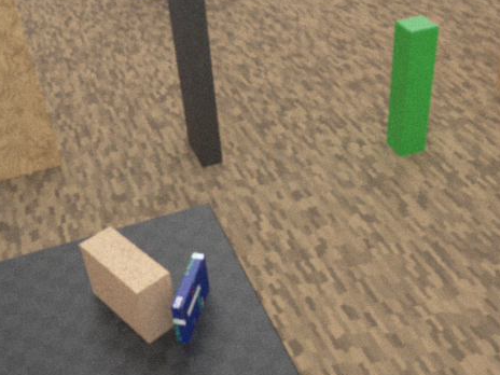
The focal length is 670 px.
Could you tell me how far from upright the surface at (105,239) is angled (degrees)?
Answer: 90
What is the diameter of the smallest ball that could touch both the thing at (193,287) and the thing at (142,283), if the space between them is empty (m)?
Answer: 0.007
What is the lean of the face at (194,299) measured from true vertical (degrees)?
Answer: 0
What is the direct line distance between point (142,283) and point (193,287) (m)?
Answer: 0.053
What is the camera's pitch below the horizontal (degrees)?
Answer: 37
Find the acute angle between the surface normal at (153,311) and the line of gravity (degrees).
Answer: 90
